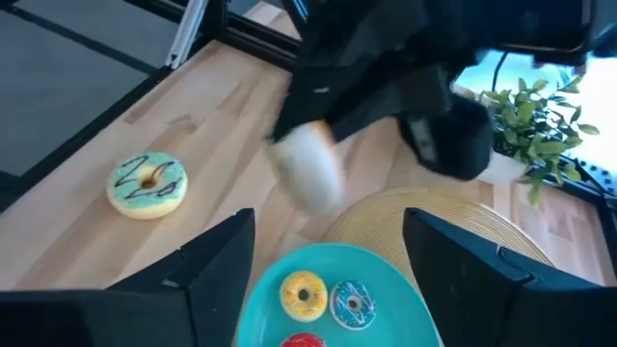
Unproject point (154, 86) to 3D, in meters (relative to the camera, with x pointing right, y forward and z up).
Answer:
(-0.229, 0.470, 0.131)

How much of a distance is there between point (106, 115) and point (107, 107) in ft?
0.049

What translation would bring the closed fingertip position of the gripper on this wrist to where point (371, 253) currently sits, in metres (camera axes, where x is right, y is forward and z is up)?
(0.062, 0.243, -0.071)

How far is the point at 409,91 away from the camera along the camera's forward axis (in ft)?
0.468

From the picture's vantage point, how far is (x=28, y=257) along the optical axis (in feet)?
0.989

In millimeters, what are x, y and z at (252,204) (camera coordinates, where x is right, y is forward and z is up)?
(-68, 389, -38)

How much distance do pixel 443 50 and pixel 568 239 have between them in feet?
1.595

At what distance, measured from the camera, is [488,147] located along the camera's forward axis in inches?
6.68

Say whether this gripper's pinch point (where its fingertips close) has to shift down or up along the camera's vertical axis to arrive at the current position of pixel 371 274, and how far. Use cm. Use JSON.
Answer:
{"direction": "down", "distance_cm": 9.3}

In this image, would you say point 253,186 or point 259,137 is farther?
point 259,137

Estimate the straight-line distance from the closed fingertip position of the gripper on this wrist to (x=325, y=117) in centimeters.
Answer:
4.8

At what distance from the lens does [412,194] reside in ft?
1.486

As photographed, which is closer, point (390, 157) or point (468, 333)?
point (468, 333)

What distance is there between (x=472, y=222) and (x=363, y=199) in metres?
0.163

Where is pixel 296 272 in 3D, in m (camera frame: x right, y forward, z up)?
(-0.011, 0.330, -0.103)

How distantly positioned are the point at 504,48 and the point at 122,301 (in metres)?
0.167

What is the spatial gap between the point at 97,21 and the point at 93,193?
1922 millimetres

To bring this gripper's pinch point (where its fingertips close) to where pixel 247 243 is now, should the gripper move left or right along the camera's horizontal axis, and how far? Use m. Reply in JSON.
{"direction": "left", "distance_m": 0.028}

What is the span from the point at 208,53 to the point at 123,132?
0.214m

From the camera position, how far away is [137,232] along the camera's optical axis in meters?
0.339

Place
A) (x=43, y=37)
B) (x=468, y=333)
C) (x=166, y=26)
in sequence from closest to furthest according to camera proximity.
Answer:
1. (x=468, y=333)
2. (x=166, y=26)
3. (x=43, y=37)

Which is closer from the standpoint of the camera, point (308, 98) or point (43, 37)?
point (308, 98)

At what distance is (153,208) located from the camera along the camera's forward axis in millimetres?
335

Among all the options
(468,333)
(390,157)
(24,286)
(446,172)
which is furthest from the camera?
(390,157)

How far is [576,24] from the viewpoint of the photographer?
0.371ft

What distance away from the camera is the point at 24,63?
55.18 inches

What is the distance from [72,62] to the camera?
1.475 m
